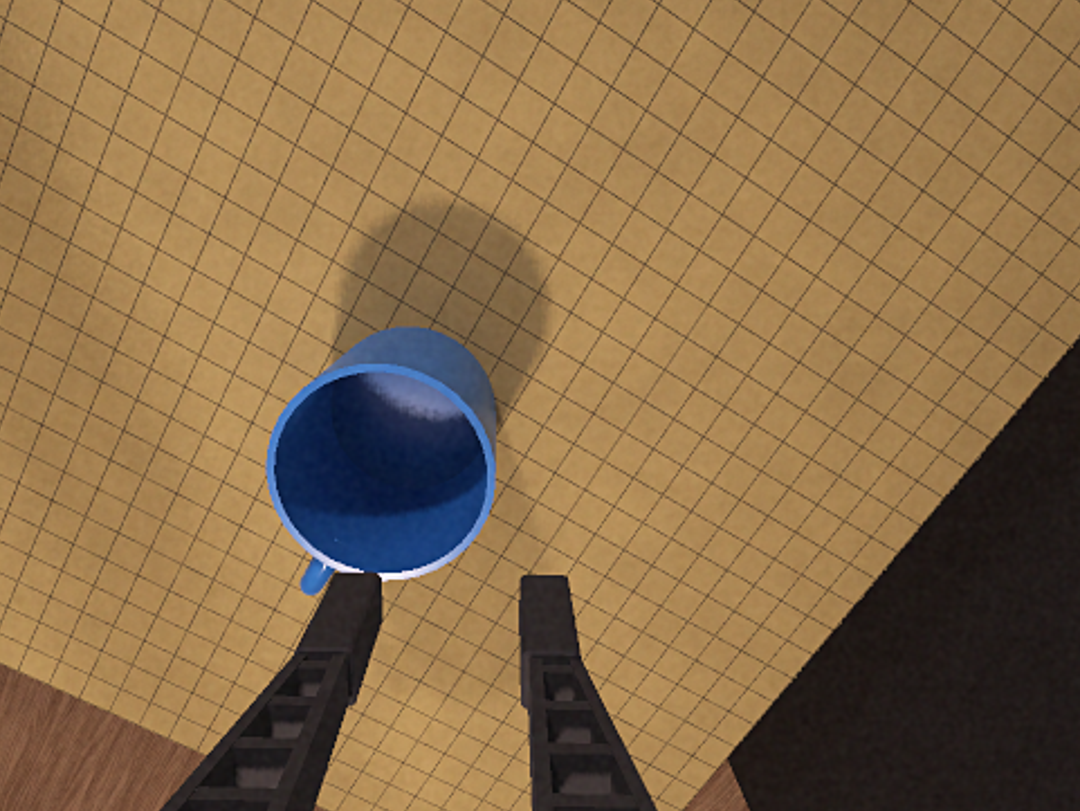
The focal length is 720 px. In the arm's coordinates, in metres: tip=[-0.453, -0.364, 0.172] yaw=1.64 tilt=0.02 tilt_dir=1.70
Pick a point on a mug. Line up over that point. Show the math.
Mug: at (387, 457)
Going straight down, the gripper lands at: (473, 414)
Gap right in the picture ≈ -0.047 m
Gap up in the picture ≈ -0.047 m
Picture right, in the arm's axes = (cos(yaw), sin(yaw)) = (cos(1.64), sin(1.64)) = (-0.069, 0.998)
Picture up, in the arm's axes = (-sin(yaw), cos(yaw)) = (-0.998, -0.069)
Move = gap right × picture right + gap up × picture up = -0.047 × (-0.069, 0.998) + (-0.047) × (-0.998, -0.069) = (0.050, -0.044) m
New position = tip + move = (-0.453, -0.364) + (0.050, -0.044) = (-0.403, -0.408) m
Distance to move = √(0.050² + (-0.044)²) = 0.067 m
Lined up before moving (within 0.02 m)? 0.067 ≥ 0.02, so no
